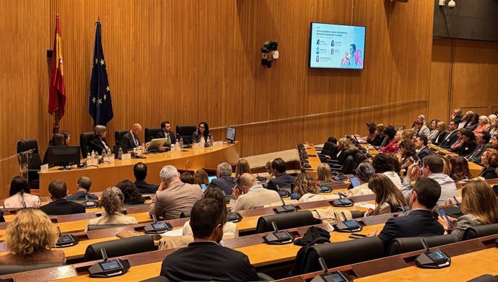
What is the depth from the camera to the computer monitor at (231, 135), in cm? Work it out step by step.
Edges: (231, 126), (230, 142)
True size across the line of sight ≈ 35.6 cm
Size in pixels = √((231 - 230)² + (142 - 126)²) = 16 px
Focal length ≈ 590 px
Distance = focal length · true size / size in pixels = 590 · 35.6 / 16 = 1312.8 cm
